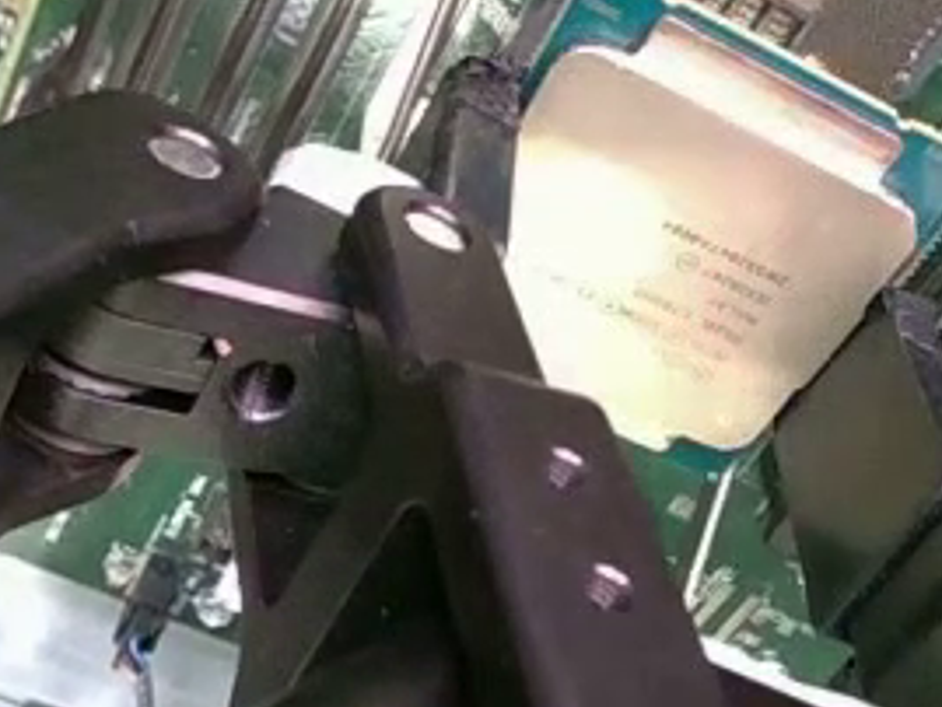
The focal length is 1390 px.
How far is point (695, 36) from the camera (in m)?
0.142
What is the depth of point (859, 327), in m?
0.154
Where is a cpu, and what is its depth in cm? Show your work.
Pixel: (702, 274)
Edges: (515, 143), (856, 322)
Size in the image = √((856 − 515)² + (322 − 143)²) = 385 px
Real size ≈ 4.3 cm
Depth = focal length × real size ÷ size in the image = 1390 × 4.3 ÷ 385 = 15.5 cm
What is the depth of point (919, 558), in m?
0.127
